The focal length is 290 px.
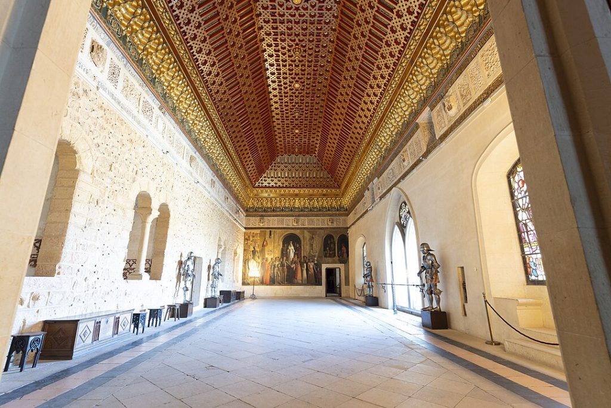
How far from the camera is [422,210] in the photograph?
7.31 meters

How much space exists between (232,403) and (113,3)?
20.6 ft

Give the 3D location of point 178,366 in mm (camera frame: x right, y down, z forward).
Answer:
(-1526, 1945, 3420)

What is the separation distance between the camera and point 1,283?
1.22 m

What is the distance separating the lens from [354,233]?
16.3m

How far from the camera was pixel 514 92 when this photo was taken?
5.46 feet

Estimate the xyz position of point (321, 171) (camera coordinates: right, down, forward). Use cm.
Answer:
(99, -202, 1788)

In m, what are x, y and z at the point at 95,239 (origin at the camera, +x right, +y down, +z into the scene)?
(-3.40, 0.58, 4.63)

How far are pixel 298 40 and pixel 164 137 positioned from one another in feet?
15.2

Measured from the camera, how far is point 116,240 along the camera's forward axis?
17.0 ft

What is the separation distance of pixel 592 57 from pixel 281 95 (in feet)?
33.3

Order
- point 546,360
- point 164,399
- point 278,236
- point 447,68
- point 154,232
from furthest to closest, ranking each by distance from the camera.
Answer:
point 278,236
point 154,232
point 447,68
point 546,360
point 164,399

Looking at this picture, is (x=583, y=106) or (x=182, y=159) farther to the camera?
(x=182, y=159)

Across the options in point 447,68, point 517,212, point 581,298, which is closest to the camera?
point 581,298

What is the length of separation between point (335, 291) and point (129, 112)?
663 inches

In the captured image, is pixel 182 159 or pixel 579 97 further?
pixel 182 159

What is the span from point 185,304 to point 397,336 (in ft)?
18.6

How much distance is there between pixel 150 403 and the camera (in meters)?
2.34

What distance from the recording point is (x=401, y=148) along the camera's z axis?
869 cm

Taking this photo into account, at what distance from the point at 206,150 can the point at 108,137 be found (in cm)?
538

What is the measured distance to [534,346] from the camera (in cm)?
357

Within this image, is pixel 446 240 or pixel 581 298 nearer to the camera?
pixel 581 298

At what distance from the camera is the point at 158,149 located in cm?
692
